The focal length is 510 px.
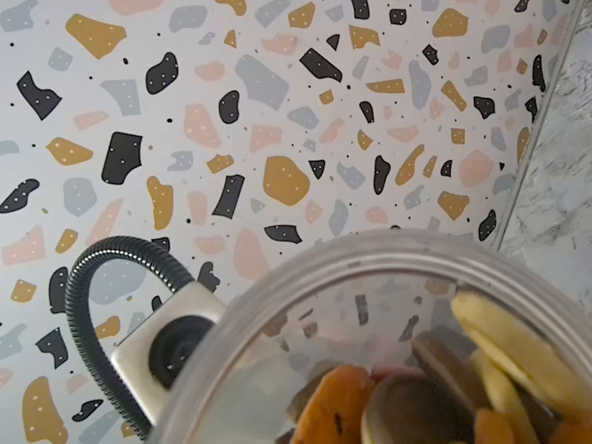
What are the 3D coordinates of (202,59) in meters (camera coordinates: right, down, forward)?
(-0.105, -0.183, 0.631)

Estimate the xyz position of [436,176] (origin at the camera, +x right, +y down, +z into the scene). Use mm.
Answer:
(211, -64, 728)

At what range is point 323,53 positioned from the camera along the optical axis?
660 mm

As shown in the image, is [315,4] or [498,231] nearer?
[315,4]

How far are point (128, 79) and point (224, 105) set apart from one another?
10.4 cm

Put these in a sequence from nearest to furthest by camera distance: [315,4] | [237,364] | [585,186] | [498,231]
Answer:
[237,364]
[585,186]
[315,4]
[498,231]

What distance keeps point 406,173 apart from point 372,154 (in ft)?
0.20

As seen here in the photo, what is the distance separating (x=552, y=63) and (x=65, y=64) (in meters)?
0.68

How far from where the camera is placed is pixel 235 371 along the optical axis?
3.55 inches

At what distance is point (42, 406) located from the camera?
2.124 ft

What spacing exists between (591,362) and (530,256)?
0.60 m

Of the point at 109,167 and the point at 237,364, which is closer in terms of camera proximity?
the point at 237,364

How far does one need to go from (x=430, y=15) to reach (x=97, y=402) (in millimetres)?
615

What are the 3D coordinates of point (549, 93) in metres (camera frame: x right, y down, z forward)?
(0.375, -0.177, 0.679)

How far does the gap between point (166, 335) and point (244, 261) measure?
50.6cm

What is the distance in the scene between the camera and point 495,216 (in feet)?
2.51

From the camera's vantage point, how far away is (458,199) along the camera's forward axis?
74.3 centimetres

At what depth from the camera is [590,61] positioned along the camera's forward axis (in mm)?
612

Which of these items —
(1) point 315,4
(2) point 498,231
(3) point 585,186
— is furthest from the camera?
(2) point 498,231

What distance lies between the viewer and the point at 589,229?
541 millimetres

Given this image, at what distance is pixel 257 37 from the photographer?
0.64 meters

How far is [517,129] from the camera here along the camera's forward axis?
751 millimetres
